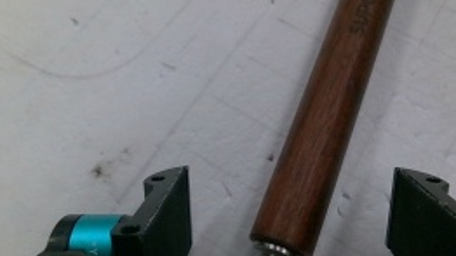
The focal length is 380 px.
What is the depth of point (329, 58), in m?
0.11
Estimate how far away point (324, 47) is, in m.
0.12
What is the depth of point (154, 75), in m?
0.13
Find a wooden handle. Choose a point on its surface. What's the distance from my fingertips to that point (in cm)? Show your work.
Where the fingertips would meet: at (286, 200), depth ≈ 11.4 cm
Wooden handle: at (293, 208), depth ≈ 9.6 cm
Ahead = object depth - fingertip depth = 9.6 - 11.4 = -1.8 cm
Right of the fingertips ≈ 0.0 cm
Down from the fingertips ≈ 0.1 cm
Total distance = √(ahead² + right² + down²) = √((-1.8)² + 0.0² + 0.1²) = 1.8 cm
